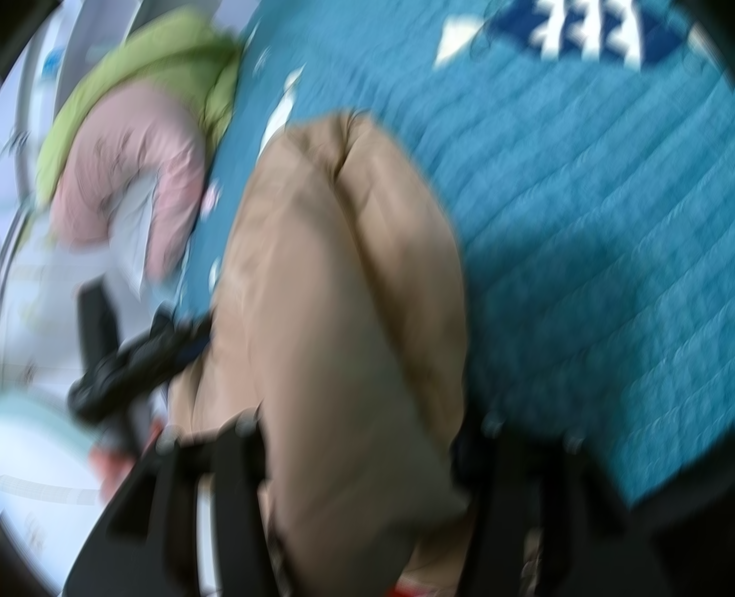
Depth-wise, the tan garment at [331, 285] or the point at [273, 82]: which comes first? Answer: the tan garment at [331, 285]
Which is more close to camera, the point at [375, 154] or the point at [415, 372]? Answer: the point at [415, 372]
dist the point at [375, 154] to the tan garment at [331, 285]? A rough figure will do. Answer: 3 inches
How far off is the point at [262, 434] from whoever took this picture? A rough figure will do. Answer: 3 inches
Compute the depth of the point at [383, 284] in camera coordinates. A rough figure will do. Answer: 4 inches
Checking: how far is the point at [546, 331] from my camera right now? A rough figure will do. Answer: 3 inches
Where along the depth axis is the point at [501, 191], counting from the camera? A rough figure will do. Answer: 4 inches
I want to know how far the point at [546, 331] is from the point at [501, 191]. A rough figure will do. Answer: 2 inches
